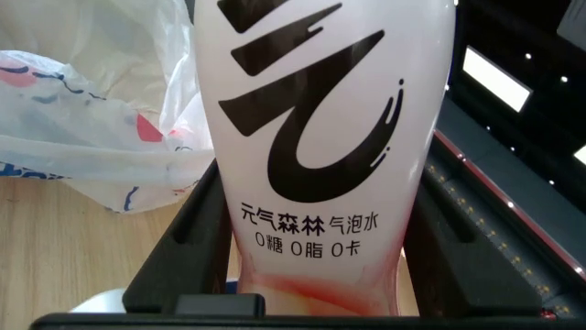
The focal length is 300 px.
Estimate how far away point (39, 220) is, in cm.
17.7
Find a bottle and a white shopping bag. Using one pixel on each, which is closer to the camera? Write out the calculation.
Bottle: at (315, 137), depth ≈ 6.4 cm
White shopping bag: at (82, 119), depth ≈ 15.6 cm
Compare the depths: 6.4 < 15.6
Answer: bottle
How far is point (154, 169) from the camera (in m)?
0.205
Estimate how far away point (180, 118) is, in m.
0.315
